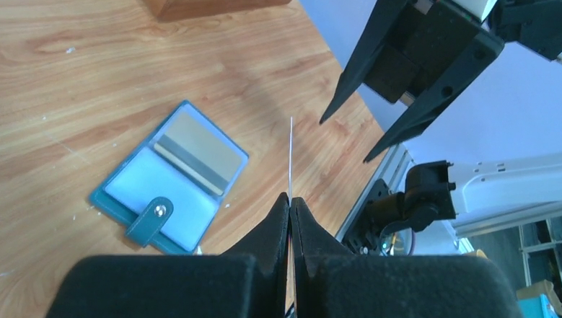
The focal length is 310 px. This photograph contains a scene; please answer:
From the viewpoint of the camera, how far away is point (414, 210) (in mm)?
444

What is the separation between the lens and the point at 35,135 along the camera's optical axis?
0.261 metres

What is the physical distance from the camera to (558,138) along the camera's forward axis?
611 mm

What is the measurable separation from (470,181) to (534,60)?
37.0cm

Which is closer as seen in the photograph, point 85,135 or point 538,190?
point 85,135

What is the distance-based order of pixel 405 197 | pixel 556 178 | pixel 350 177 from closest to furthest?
pixel 556 178
pixel 405 197
pixel 350 177

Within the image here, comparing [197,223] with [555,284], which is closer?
[197,223]

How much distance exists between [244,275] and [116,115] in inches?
12.83

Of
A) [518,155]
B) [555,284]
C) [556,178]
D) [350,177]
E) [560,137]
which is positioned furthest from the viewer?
[555,284]

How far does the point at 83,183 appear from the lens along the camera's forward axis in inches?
10.61

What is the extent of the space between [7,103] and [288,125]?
1.089ft

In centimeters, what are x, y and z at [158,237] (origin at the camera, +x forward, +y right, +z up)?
(28.5, -11.1, -7.1)

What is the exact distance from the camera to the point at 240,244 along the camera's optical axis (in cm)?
9.0

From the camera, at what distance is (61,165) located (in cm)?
26.4

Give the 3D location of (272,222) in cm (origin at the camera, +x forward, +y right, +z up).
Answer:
(10.9, -0.3, -2.2)

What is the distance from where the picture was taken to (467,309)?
30mm

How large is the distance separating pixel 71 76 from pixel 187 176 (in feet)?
0.462

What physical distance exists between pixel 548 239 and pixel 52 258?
556.6cm

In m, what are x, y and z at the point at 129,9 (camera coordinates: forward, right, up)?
(0.376, -0.179, 0.178)

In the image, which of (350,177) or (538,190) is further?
(350,177)

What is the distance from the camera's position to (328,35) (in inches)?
29.93

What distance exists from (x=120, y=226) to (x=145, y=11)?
0.268m

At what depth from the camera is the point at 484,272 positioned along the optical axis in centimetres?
3.2
